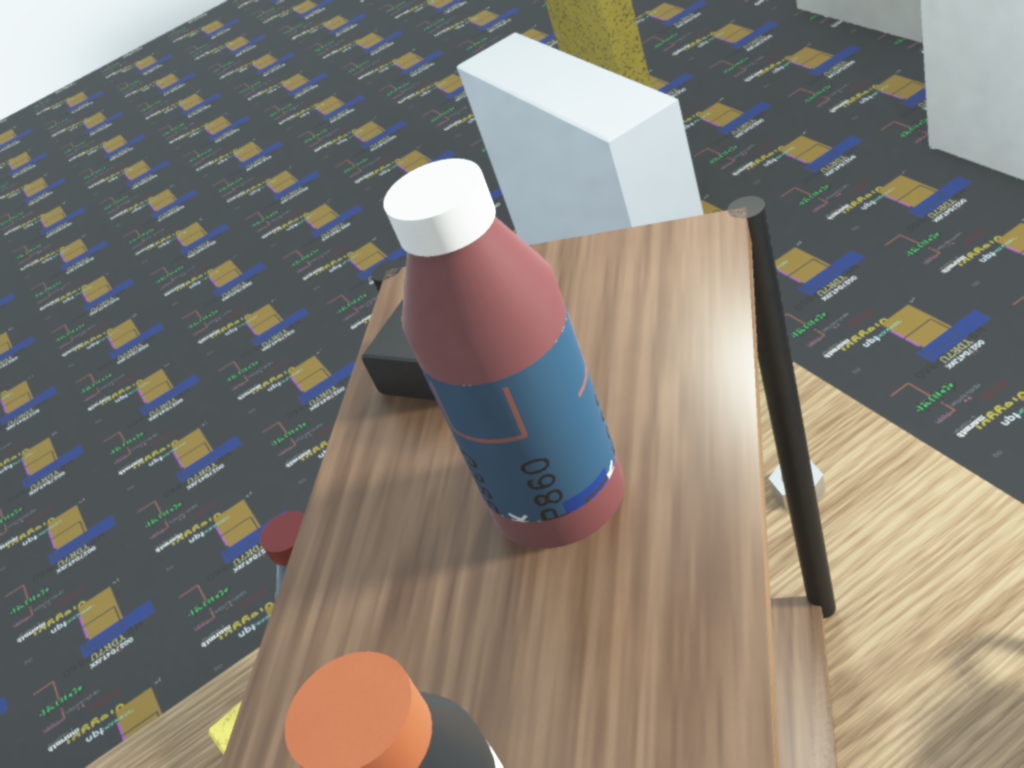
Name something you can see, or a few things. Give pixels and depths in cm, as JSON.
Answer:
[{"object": "bottle", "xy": [502, 360], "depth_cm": 32.7}]

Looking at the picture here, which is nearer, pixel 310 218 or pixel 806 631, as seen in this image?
pixel 806 631

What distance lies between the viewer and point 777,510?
2.509 ft

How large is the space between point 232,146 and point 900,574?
318.1 cm

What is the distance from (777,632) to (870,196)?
6.105ft

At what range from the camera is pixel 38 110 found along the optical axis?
4.331 m

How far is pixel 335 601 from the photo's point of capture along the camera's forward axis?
39.7cm

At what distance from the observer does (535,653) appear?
35.4cm

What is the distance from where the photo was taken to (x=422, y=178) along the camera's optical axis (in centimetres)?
32.2

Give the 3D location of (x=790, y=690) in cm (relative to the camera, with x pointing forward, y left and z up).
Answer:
(64.8, -16.6, -18.3)

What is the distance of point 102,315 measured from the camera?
2.972 metres

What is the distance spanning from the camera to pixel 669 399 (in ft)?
1.382

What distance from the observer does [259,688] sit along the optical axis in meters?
0.378

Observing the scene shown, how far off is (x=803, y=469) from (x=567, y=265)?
195 mm

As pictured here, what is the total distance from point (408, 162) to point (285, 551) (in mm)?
2576

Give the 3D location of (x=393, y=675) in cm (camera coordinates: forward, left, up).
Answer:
(24.3, 2.6, -6.5)

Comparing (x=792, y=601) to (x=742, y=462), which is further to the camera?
(x=792, y=601)

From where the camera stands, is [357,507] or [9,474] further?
[9,474]
